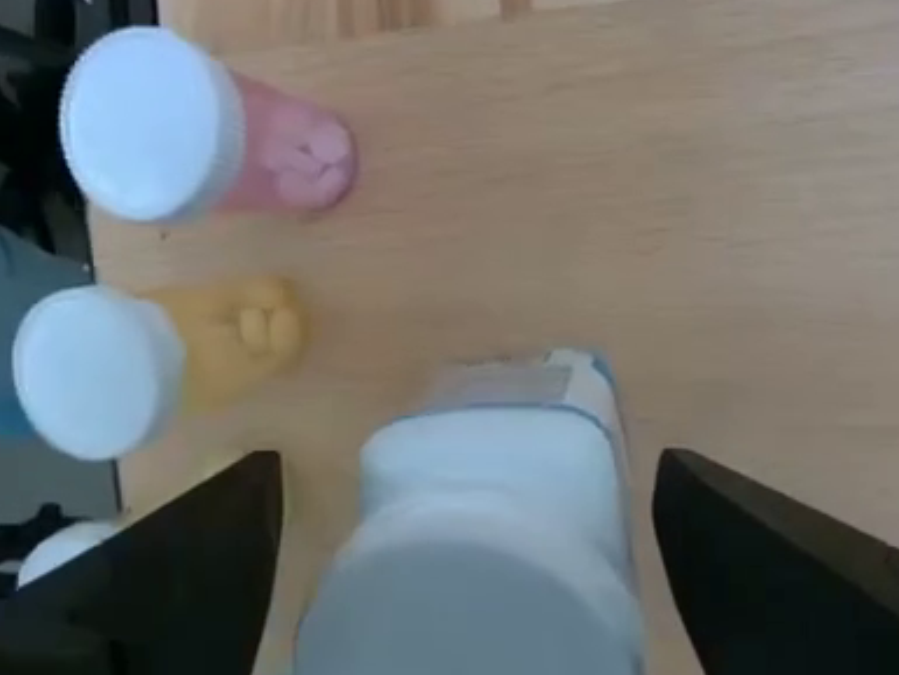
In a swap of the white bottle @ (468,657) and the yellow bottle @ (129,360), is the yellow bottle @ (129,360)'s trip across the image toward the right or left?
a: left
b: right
b: right
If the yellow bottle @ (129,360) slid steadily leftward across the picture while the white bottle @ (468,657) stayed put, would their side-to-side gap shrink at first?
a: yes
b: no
b: no
